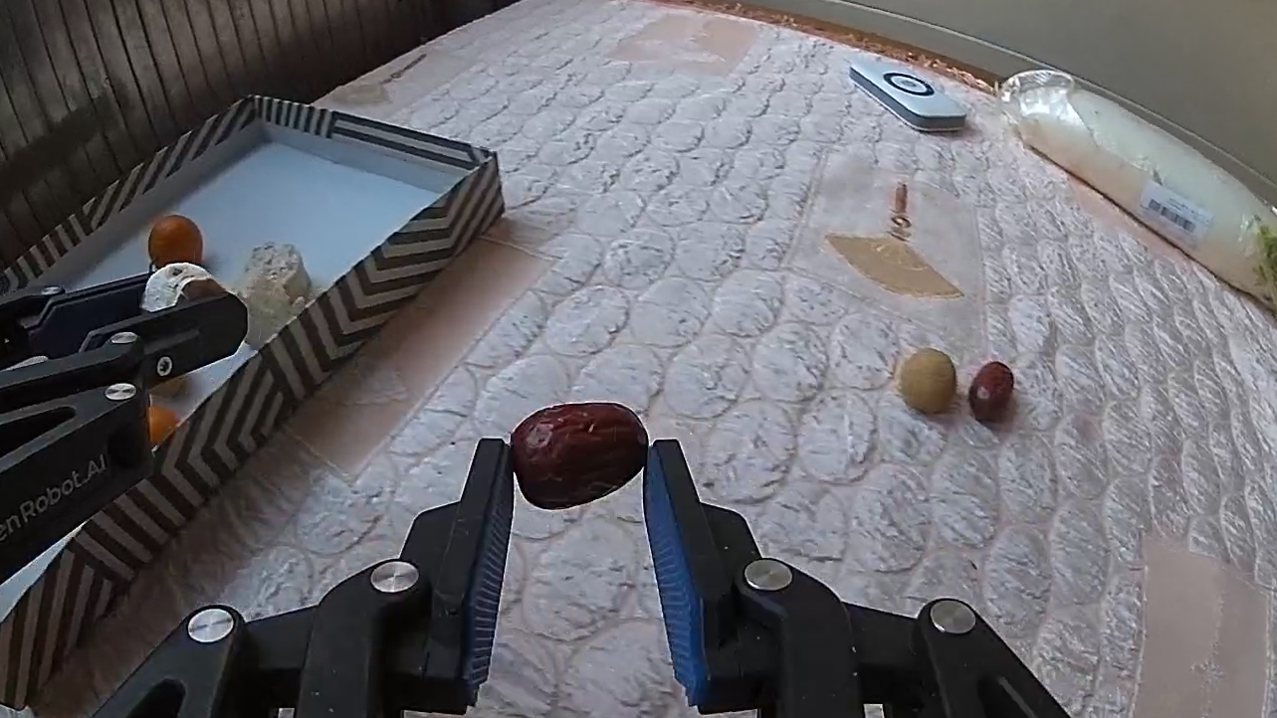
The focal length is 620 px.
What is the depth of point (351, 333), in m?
0.238
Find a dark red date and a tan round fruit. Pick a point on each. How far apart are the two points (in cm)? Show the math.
Dark red date: at (579, 454), depth ≈ 11.4 cm
Tan round fruit: at (926, 380), depth ≈ 20.2 cm
Difference across the image ≈ 13.3 cm
Depth difference = 20.2 - 11.4 = 8.8 cm
Straight-line distance = √(difference across the image² + depth difference²) = √(13.3² + 8.8²) = 15.9 cm
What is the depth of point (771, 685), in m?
0.060
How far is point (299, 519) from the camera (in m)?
0.189
